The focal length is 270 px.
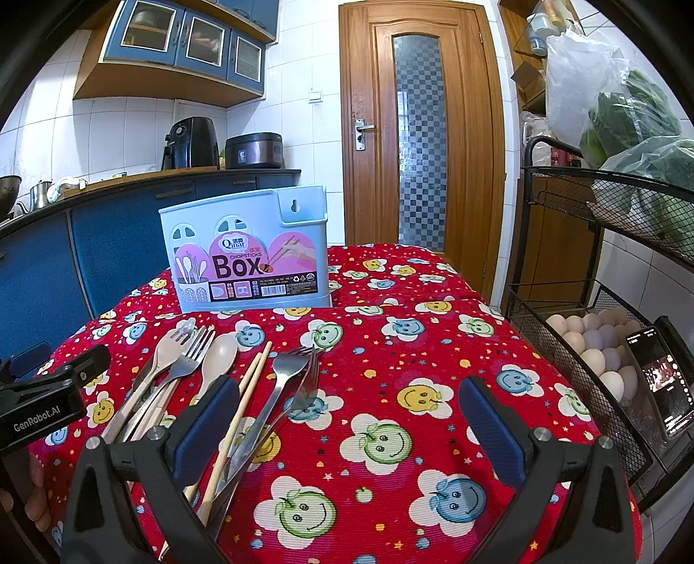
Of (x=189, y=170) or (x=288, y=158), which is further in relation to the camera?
(x=288, y=158)

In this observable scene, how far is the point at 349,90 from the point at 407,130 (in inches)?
15.38

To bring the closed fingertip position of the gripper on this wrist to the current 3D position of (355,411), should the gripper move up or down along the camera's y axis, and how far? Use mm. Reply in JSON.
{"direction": "down", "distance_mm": 32}

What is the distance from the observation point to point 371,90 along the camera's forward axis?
106.9cm

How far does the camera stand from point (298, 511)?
0.315ft

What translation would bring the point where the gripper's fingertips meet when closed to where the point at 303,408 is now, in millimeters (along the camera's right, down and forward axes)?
(-30, 33, 32)

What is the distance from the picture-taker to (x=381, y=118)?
3.720ft

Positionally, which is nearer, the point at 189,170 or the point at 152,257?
the point at 152,257

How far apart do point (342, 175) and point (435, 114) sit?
0.61 metres

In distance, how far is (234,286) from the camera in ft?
0.88

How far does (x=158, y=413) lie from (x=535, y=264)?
1.12 m

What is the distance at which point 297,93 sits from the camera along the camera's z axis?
117.7 centimetres

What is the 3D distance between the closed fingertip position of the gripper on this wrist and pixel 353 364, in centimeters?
7.4

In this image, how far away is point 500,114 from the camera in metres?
0.95

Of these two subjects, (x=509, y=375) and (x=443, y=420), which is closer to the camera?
(x=443, y=420)

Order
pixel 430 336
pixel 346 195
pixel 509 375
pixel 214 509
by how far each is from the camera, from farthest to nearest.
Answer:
pixel 346 195
pixel 430 336
pixel 509 375
pixel 214 509

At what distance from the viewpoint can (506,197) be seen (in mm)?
1134

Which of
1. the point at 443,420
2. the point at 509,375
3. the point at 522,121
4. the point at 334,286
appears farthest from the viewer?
the point at 522,121

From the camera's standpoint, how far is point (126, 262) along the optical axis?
0.53 meters

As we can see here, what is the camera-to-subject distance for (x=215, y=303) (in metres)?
0.28

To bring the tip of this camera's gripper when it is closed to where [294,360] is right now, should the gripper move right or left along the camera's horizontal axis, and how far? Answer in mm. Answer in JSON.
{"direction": "left", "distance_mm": 39}

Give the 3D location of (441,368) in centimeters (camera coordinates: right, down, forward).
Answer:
(7.0, 5.0, 18.5)

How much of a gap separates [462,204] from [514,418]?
1391 millimetres

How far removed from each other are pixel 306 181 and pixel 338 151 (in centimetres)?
25.7

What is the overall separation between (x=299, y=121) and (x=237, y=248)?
1415 mm

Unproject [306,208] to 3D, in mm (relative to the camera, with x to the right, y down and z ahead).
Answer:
(-49, -111, 301)

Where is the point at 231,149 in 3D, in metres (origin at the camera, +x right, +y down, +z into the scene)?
(-0.596, -0.775, 1.105)
